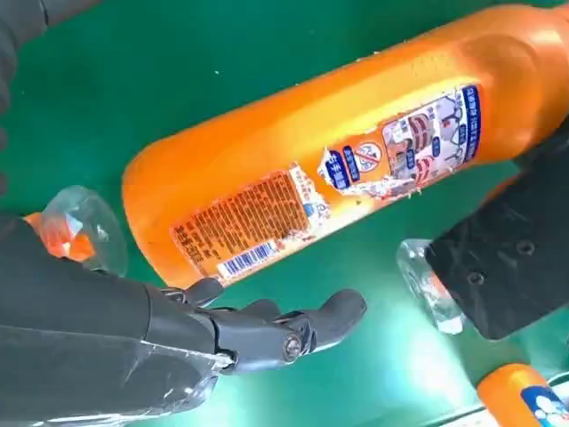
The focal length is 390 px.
The distance from the camera to the surface at x=249, y=263 is 0.20 m.
The surface at x=377, y=163 and the surface at x=9, y=203 differ in depth, and the closer of them is the surface at x=377, y=163.
The estimated depth of the bottle at pixel x=354, y=151 from the camera is 0.18 m.
